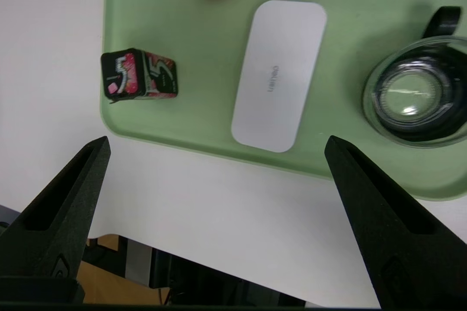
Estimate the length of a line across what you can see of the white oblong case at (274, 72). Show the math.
Physical size ≈ 6.1 cm
Edges: (242, 65), (310, 81)
Apparent size = √((310 - 242)² + (81 - 65)²) = 70 px
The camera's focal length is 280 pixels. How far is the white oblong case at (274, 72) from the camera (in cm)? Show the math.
Distance = focal length · physical size / apparent size = 280 · 6.1 / 70 = 24.4 cm
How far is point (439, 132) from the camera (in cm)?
21.0
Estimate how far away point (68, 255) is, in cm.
7.9
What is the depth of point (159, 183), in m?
0.35
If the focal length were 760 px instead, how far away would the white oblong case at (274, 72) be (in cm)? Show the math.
Distance = focal length · physical size / apparent size = 760 · 6.1 / 70 = 66.2 cm
